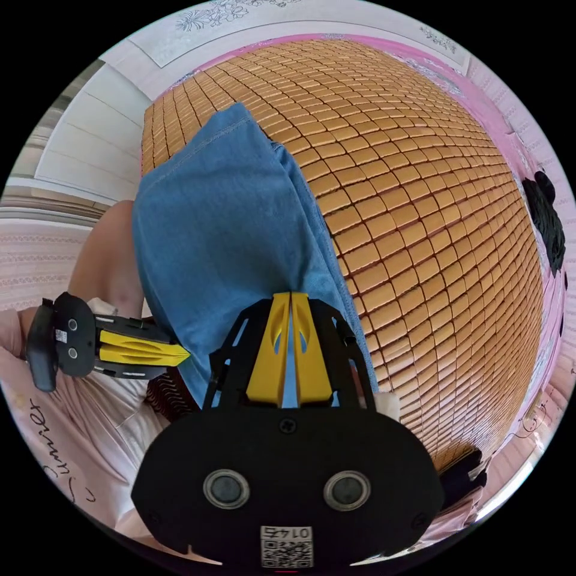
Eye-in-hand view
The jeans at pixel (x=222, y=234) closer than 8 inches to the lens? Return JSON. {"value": true}
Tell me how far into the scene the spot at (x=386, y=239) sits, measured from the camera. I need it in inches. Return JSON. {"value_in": 6.6}
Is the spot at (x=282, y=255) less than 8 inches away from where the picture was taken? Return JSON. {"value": true}
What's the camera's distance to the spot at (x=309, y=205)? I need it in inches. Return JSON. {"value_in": 6.1}
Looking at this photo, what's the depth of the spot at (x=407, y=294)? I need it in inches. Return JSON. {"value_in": 6.7}
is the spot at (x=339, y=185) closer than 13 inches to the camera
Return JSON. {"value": true}
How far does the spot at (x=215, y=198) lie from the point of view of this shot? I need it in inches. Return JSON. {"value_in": 6.0}
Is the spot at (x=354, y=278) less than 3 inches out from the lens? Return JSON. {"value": false}
